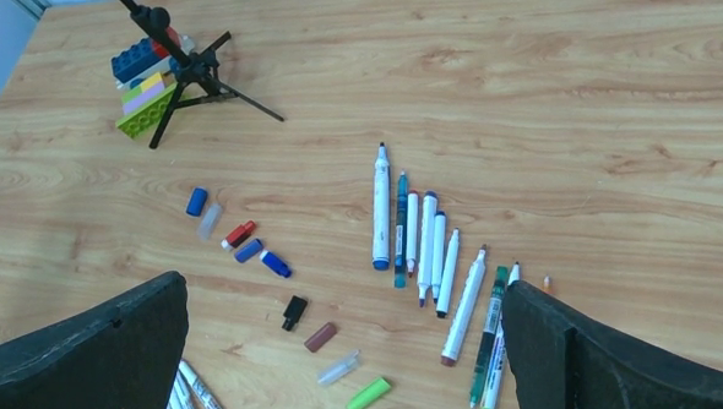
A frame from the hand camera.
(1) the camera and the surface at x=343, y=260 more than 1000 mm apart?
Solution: No.
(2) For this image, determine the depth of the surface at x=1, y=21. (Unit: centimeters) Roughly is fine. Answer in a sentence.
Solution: The camera is separated from the surface at x=1, y=21 by 92 cm.
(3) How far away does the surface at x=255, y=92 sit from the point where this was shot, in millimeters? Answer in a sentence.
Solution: In this image, the depth of the surface at x=255, y=92 is roughly 660 mm.
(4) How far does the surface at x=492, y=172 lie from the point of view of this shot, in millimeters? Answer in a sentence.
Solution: The z-distance from the camera to the surface at x=492, y=172 is 502 mm.
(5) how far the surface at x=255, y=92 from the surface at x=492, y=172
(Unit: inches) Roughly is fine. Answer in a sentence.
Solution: Between the surface at x=255, y=92 and the surface at x=492, y=172, the distance is 13 in.
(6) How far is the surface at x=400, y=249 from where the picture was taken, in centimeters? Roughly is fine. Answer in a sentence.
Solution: The surface at x=400, y=249 appears at a camera distance of 49 cm.
